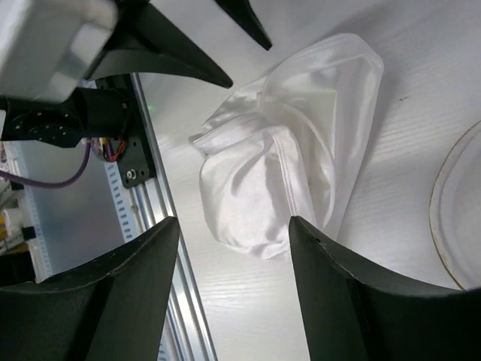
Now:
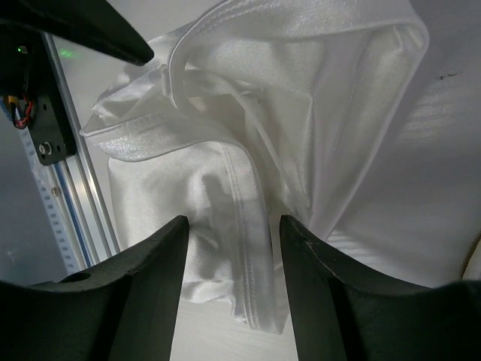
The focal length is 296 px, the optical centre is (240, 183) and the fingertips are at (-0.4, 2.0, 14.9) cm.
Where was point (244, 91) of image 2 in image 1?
[296, 107]
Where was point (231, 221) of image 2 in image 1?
[283, 188]
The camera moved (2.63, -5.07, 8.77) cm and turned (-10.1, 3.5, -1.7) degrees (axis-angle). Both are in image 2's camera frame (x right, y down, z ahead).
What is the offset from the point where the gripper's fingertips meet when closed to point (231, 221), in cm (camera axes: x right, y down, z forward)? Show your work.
Same point in image 1: (283, 188)
Lens distortion: small
Corrected for the turn = (283, 188) rotated by (10.1, -3.5, 1.7) degrees = (266, 137)
Shift in y = 137 - 221 = -84 px
Pixels from centre = 137 - 183 = -46 px
Depth = (focal length · move down - pixels from centre · move ahead) / shift = (296 · (-5.07) - (-46) · 8.77) / (-84) = (-1500.72 - (-403.42)) / (-84) = -1097.3 / (-84) = 13.1 cm
Right of the camera = (x - centre x) · depth / focal length = (231 - 240) · 13.1 / 296 = -0.4 cm
Down from the camera = (y - centre y) · depth / focal length = (221 - 183) · 13.1 / 296 = 1.7 cm
From the fingertips = (right, down, depth) - fingertips = (-0.4, 1.7, 13.1) - (-0.4, 2.0, 14.9) = (0.0, -0.3, -1.8) cm
Between the fingers? maybe
